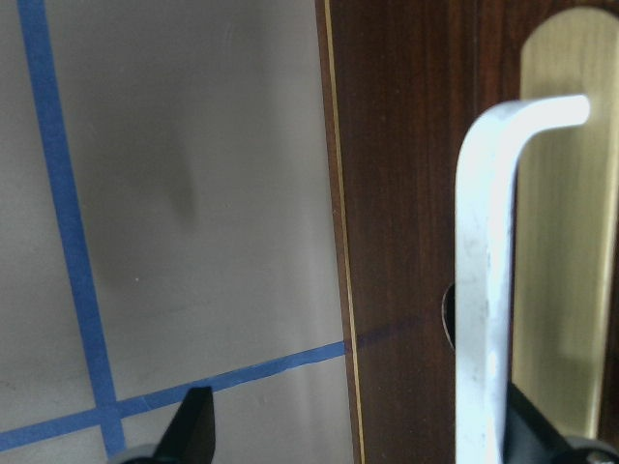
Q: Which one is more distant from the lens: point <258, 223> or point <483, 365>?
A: point <258, 223>
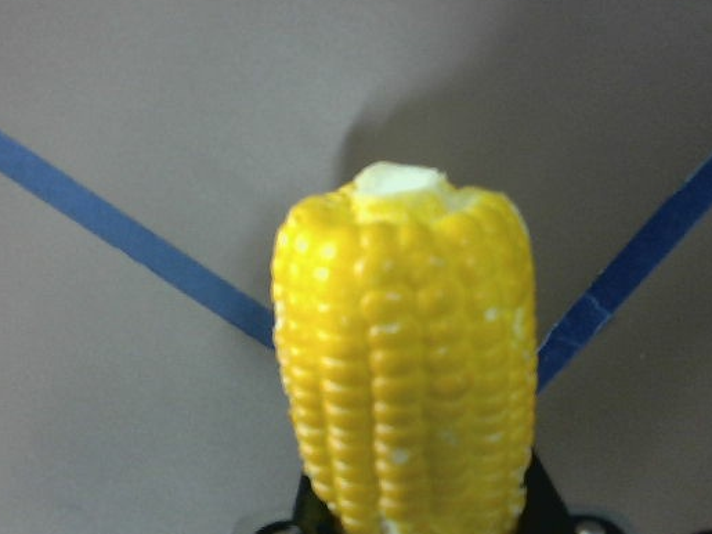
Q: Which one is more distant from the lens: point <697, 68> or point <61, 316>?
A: point <61, 316>
